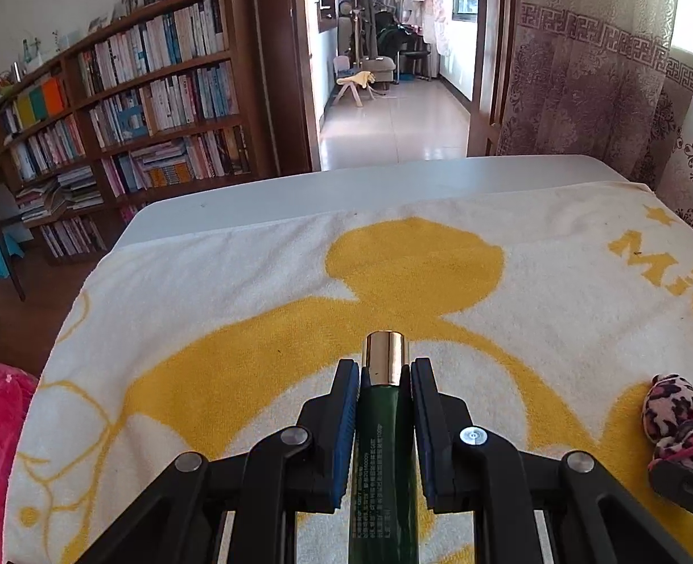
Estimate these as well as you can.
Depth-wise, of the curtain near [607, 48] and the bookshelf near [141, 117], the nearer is the curtain.
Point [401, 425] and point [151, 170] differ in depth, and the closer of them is point [401, 425].
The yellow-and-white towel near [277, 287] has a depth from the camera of 0.296 m.
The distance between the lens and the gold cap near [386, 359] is 0.119 m.
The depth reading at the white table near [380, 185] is 0.432 m.
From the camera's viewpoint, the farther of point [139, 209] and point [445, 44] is point [445, 44].
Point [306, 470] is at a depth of 0.070 m.
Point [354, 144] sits 2.413 m from the camera.
